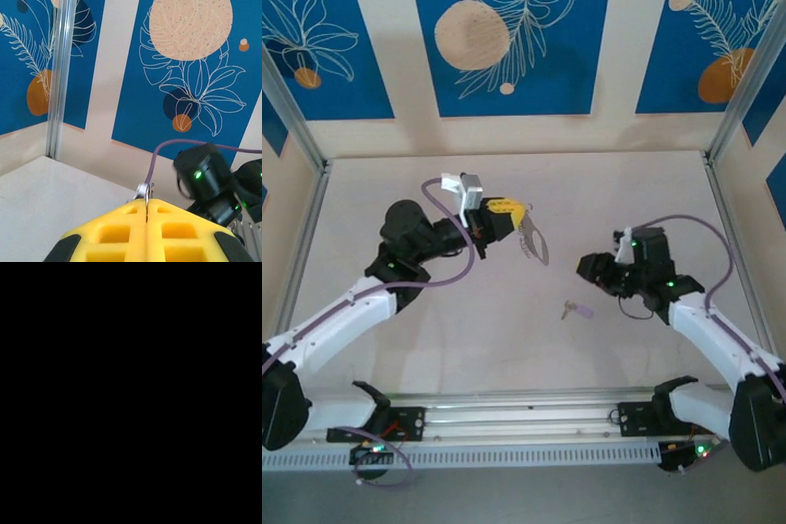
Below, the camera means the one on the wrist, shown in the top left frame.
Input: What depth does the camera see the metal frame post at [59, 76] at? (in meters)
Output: ~0.776 m
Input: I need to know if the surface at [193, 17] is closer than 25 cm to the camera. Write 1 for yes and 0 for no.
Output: 0
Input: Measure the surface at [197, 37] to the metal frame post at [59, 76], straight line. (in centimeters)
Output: ~48.3 cm
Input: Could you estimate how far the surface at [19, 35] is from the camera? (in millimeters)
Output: ~603 mm
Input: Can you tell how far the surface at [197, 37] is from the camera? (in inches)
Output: ~24.1 in
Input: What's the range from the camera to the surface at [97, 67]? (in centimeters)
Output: ~74.4 cm
